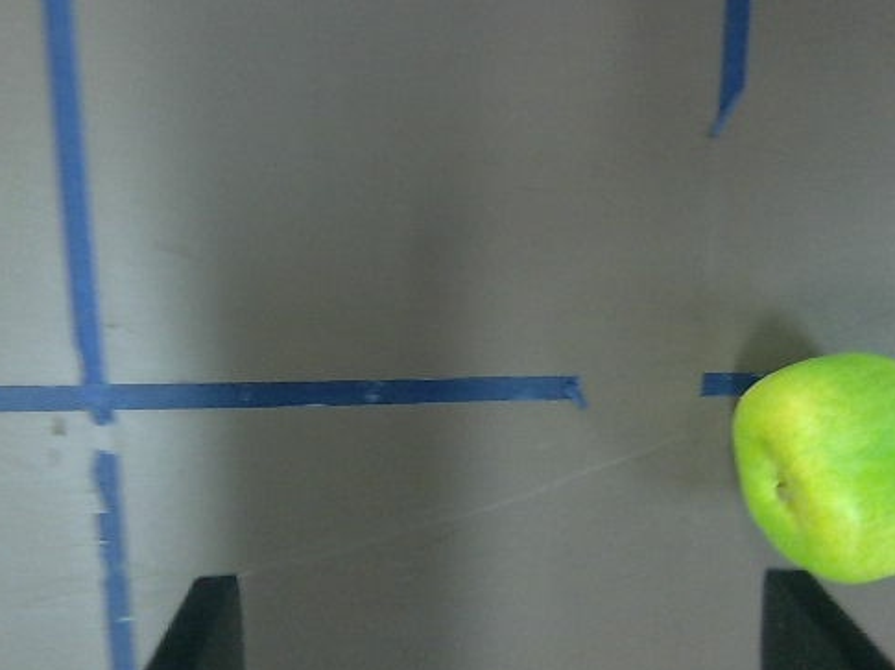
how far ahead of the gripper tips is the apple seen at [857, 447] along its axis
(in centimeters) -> Roughly 13.8 centimeters ahead of the tips.
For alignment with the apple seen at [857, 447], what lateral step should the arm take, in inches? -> 5.3 inches to the right.
